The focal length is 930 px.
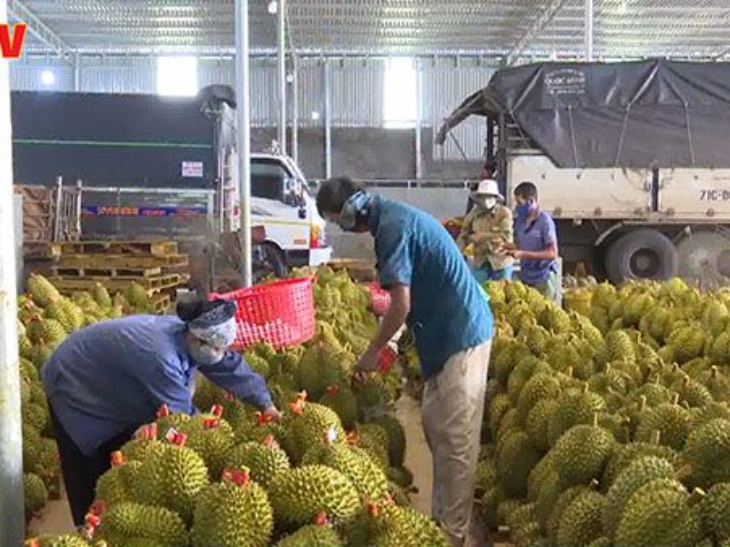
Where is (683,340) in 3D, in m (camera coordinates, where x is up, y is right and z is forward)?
(-0.36, 1.71, 4.90)

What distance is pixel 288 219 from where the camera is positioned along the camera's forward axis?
14037 millimetres

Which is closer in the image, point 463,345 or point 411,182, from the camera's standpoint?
point 463,345

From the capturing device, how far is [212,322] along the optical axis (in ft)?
11.1

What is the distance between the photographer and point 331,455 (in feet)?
8.24

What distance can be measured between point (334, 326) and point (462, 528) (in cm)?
216

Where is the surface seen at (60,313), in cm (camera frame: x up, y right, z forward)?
(-25, -194, 598)

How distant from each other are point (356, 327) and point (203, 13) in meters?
14.8

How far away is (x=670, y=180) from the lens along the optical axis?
41.4 ft

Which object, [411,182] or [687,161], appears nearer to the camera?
[687,161]

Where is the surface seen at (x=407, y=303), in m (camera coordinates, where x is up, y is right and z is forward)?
(-0.12, 0.18, 3.85)

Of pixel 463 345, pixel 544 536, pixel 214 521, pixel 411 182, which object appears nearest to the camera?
pixel 214 521

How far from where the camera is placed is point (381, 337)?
13.0 ft

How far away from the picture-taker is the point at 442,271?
4.01 meters

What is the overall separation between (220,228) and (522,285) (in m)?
5.74

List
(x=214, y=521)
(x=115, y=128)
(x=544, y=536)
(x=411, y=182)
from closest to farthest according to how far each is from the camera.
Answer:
(x=214, y=521) < (x=544, y=536) < (x=115, y=128) < (x=411, y=182)

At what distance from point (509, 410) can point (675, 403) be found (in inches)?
48.4

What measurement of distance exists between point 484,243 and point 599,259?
19.7ft

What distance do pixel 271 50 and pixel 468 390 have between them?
21.2 metres

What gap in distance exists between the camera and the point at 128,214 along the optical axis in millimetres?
11743

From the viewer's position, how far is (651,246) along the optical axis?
1294 centimetres

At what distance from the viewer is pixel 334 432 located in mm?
2643

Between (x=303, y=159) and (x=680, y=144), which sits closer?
(x=680, y=144)
